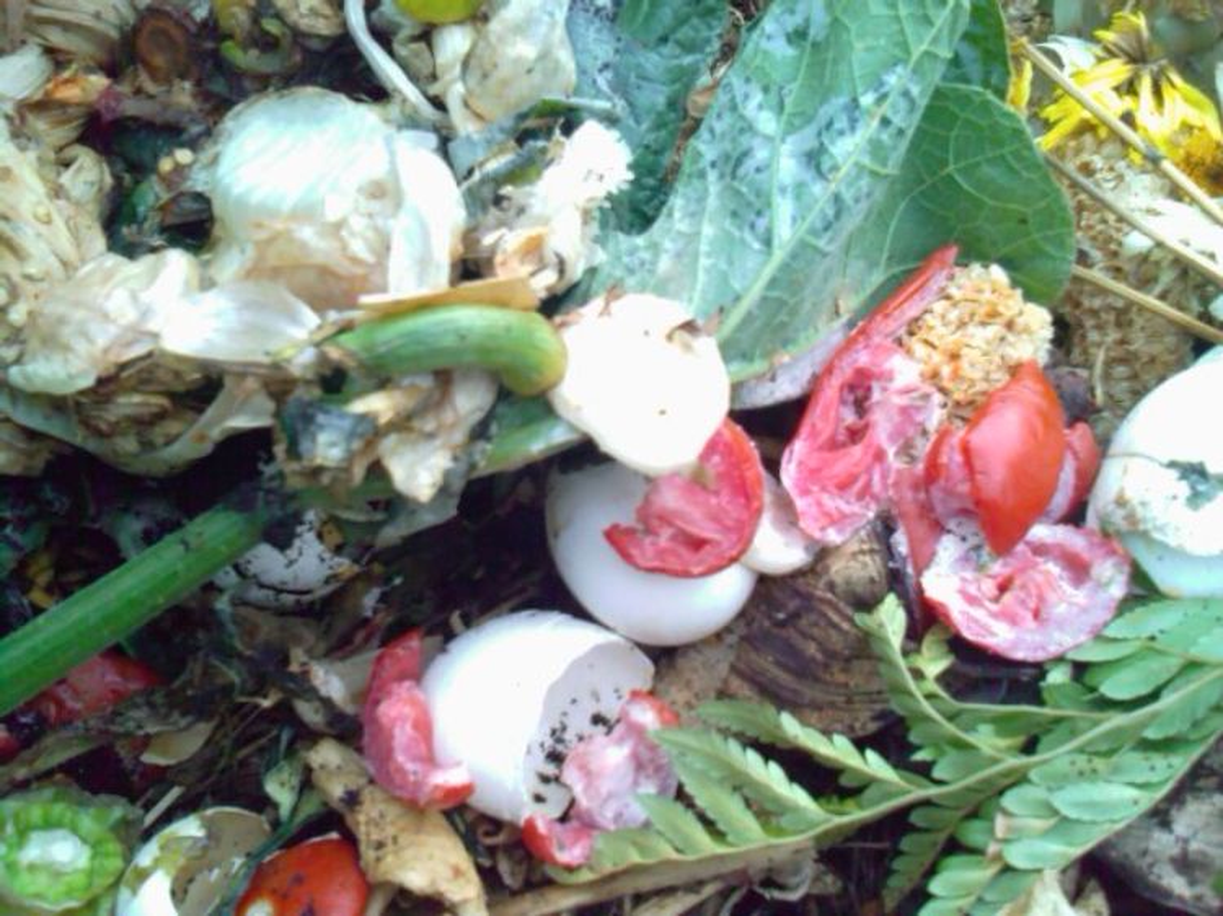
Question: Need depth of the broken eggshell at 527,704 from the camera. In metres, please. A rough figure will do.
Answer: about 0.46 m

Question: What's the camera depth reading for the small red fruit piece at 1015,455 in metres? A rough figure will do.
Answer: about 0.48 m

Question: In three-dimensional space, how far apart are the green stem at 460,344 and the piece of bark at 796,646 in metres? A rough figure will do.
Answer: about 0.10 m

Question: How far from the camera would you say the piece of bark at 796,646 is in metres? A rough figure will do.
Answer: about 0.49 m

Question: Depth to the red tomato piece at 863,414, please. In metres, please. A rough figure will do.
Answer: about 0.50 m

Question: What's the range from the camera to the green stem at 460,344 in metres? A rough figure will do.
Answer: about 0.43 m

Question: How far back from the lens is point 1070,559 in metres? A rough figure will do.
Answer: about 0.49 m

Question: distance from camera to point 432,572 in metres? A rough figure will do.
Answer: about 0.50 m

